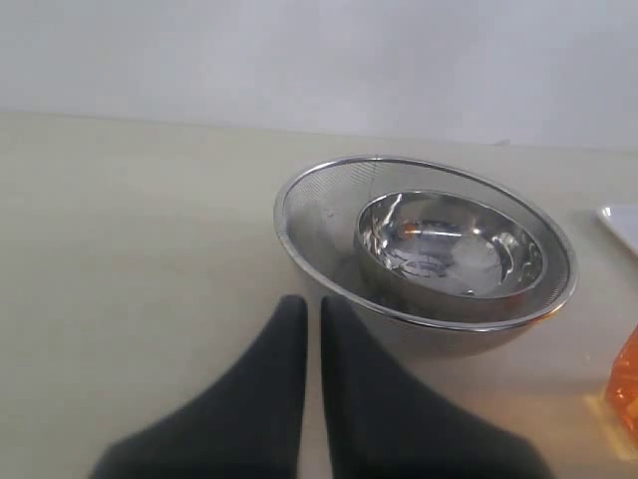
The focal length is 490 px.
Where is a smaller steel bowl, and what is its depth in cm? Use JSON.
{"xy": [444, 254], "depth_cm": 31.7}
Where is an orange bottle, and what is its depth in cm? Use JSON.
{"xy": [621, 394], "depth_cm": 33.0}
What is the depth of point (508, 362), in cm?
35.7
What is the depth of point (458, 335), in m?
0.23
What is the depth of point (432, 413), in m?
0.06
